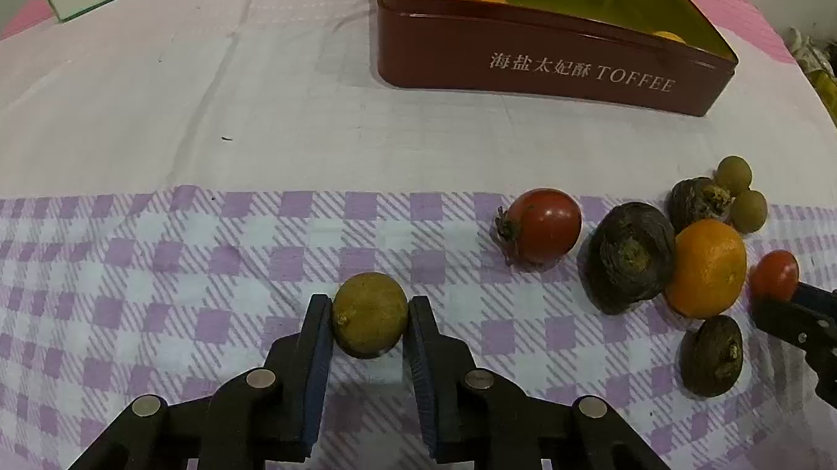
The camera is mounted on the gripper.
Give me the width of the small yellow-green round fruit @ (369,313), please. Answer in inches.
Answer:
About 0.9 inches, judging by the image.
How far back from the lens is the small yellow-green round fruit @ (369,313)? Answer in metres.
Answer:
That's 0.110 metres.
